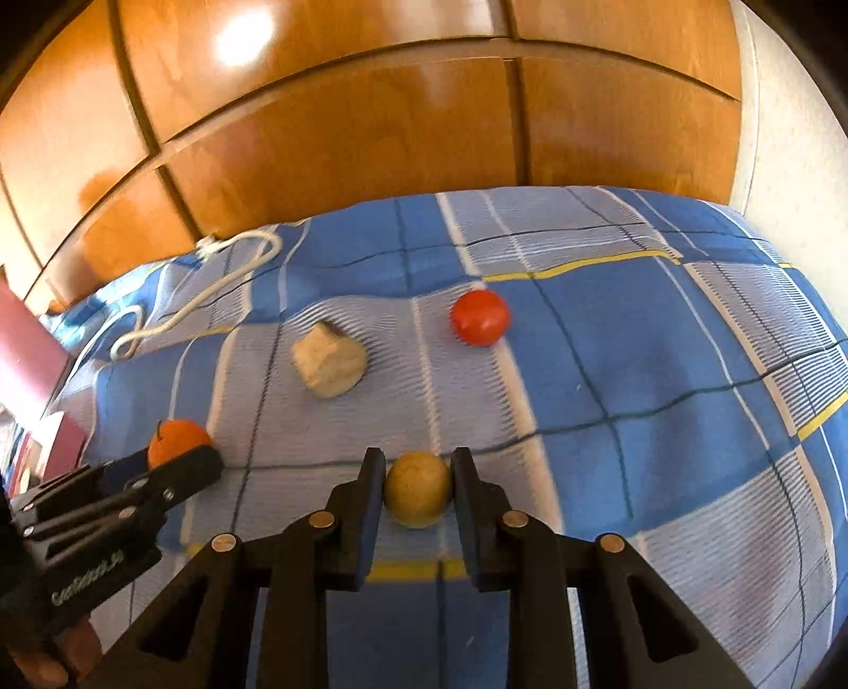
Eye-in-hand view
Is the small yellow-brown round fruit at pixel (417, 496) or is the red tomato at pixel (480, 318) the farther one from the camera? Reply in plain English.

From the camera's viewpoint, the farther of the small yellow-brown round fruit at pixel (417, 496) and the red tomato at pixel (480, 318) is the red tomato.

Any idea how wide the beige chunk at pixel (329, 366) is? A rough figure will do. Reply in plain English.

The beige chunk at pixel (329, 366) measures 3 centimeters across.

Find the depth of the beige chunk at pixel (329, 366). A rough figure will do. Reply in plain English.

Relative to the camera, the beige chunk at pixel (329, 366) sits at a depth of 14 centimeters.

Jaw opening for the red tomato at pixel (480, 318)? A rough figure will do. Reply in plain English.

Measured across, the red tomato at pixel (480, 318) comes to 3 centimeters.

